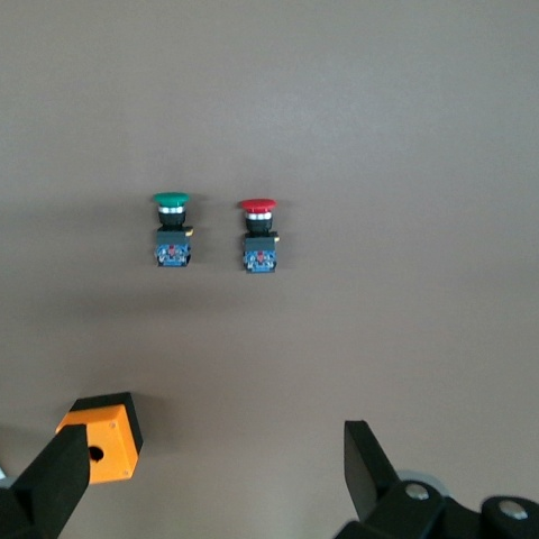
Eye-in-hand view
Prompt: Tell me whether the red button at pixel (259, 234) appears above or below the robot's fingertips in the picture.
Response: above

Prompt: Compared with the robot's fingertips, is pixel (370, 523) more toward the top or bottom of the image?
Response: bottom

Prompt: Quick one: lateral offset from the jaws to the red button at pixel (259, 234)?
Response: right by 3.0 cm

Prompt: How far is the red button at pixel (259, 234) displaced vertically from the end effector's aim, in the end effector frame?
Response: up by 6.4 cm

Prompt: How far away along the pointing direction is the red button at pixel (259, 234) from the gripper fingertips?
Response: 31.9 cm

